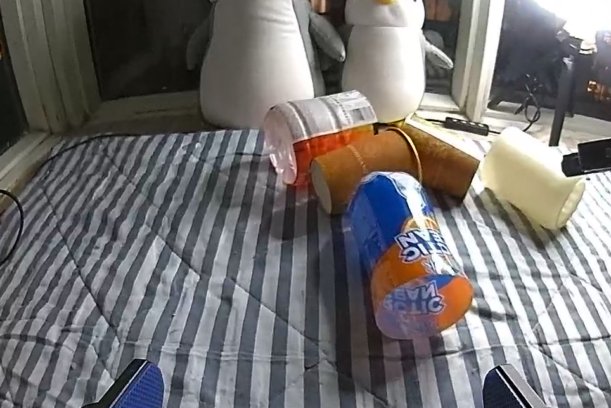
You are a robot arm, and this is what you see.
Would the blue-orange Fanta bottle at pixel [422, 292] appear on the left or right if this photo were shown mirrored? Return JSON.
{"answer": "left"}

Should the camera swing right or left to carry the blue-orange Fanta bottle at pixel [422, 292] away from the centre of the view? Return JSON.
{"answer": "left"}

